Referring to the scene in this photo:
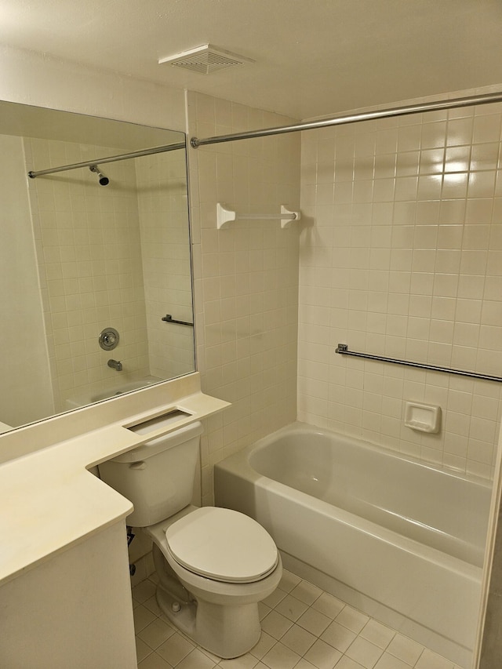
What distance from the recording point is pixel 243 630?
5.80 feet

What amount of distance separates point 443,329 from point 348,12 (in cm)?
144

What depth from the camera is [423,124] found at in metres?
2.10

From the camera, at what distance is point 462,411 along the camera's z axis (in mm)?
2215

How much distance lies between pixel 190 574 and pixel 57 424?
2.31ft

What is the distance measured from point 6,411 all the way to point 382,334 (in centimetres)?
173

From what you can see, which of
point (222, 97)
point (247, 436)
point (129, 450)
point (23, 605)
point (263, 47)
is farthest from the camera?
point (247, 436)

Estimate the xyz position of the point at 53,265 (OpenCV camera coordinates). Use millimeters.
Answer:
(-755, -264, 1800)

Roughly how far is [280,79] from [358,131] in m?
0.69

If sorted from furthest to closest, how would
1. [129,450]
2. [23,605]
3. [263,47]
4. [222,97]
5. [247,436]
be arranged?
[247,436]
[222,97]
[129,450]
[263,47]
[23,605]

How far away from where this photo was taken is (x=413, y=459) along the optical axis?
2.38 meters

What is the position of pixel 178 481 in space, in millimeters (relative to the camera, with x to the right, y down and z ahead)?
(-292, 591, 1894)

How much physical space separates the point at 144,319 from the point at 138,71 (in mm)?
981

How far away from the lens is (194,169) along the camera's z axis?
6.61 ft

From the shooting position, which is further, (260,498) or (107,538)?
(260,498)

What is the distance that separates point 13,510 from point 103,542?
0.27m

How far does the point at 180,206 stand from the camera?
205cm

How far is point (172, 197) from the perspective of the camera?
205cm

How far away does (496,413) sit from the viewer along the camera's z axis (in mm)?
2137

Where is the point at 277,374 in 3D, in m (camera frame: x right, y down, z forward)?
(0.15, 0.23, 2.65)

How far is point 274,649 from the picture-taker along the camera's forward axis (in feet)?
5.96

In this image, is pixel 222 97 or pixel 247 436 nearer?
pixel 222 97

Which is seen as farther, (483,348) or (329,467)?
(329,467)
